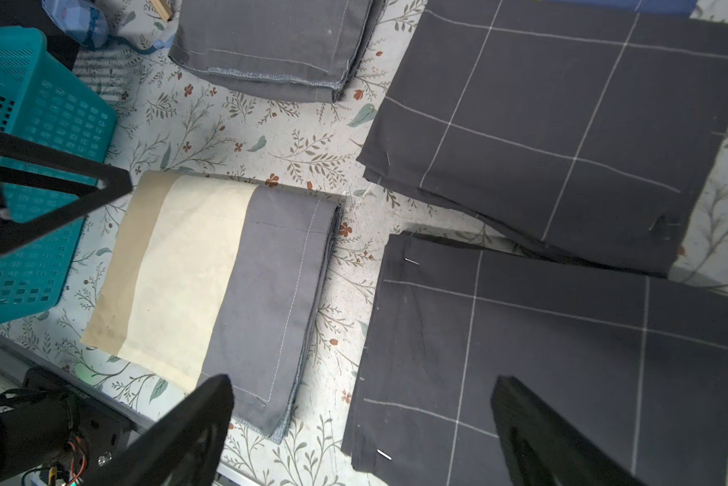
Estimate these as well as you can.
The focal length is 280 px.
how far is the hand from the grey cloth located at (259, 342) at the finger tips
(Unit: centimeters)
20.2 cm
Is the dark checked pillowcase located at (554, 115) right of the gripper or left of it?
right
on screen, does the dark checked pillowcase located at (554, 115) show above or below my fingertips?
above
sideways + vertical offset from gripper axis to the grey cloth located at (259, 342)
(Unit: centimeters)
left by 10.2 cm / down by 11.7 cm
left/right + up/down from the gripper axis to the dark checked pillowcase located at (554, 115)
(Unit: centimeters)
right by 14.6 cm / up by 6.7 cm
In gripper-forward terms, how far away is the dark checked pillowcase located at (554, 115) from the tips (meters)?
0.170 m
